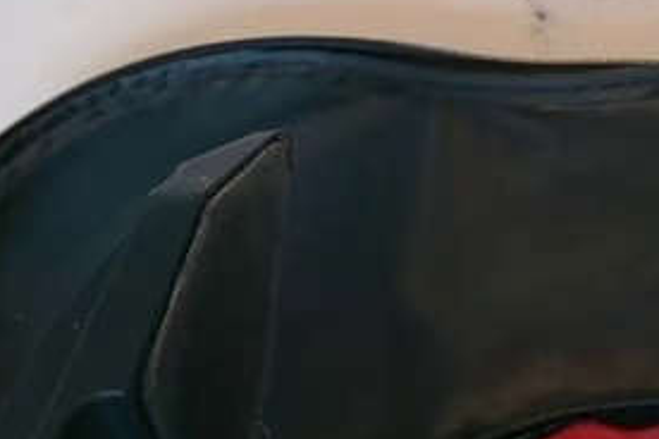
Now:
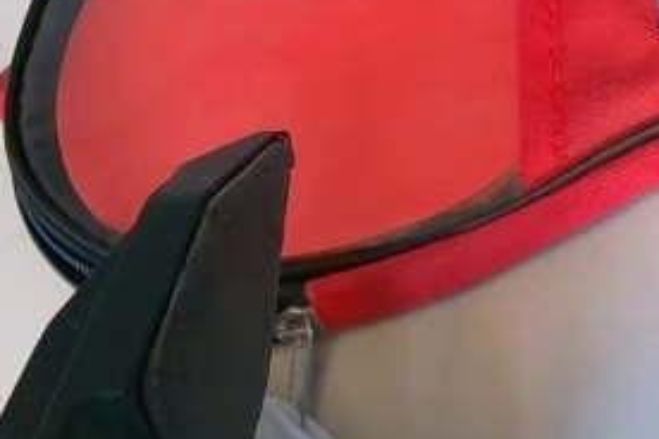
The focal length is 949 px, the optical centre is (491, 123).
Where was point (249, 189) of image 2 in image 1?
on the gripper
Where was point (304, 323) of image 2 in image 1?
out of view
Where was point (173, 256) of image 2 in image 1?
on the gripper
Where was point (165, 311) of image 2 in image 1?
on the gripper
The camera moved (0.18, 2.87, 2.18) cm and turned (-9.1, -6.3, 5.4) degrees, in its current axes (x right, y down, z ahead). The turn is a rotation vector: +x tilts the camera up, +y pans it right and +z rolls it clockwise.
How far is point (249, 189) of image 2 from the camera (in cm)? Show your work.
Same point in image 1: it moves with the camera, so can't triangulate
Depth ≈ 11.1 cm
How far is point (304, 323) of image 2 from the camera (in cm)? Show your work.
Same point in image 1: out of view, so can't triangulate
Depth ≈ 20.6 cm
